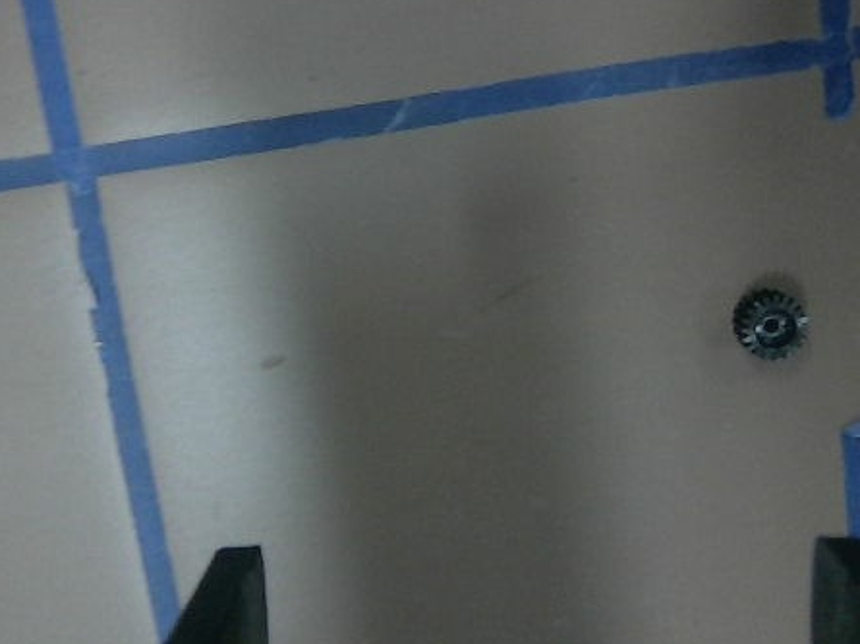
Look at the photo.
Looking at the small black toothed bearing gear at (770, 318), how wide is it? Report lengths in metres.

0.024 metres

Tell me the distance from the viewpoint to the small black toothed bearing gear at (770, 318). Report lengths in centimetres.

29.3 centimetres

